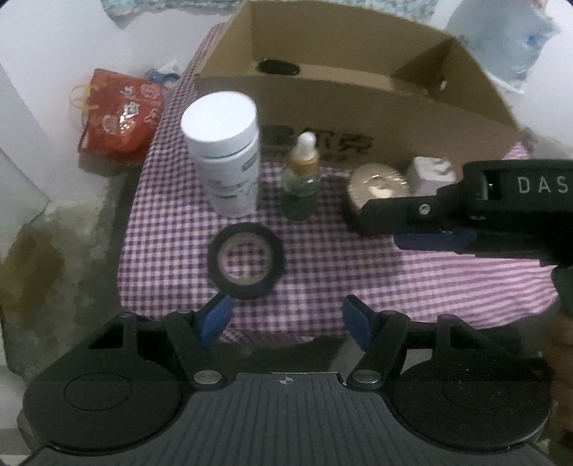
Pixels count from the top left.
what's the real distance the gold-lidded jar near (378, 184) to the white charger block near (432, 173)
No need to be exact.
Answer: Around 6 cm.
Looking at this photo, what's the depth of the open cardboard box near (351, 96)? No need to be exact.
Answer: Around 18 cm.
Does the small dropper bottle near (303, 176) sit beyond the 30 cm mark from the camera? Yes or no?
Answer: No.
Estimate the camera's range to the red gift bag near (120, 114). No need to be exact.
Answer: Around 55 cm.
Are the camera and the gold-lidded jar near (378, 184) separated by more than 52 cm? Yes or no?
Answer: No.
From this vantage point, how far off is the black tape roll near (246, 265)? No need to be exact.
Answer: Around 22 cm.
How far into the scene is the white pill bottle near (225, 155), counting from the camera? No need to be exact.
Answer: Around 16 cm.
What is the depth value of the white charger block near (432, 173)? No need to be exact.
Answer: Around 22 cm.
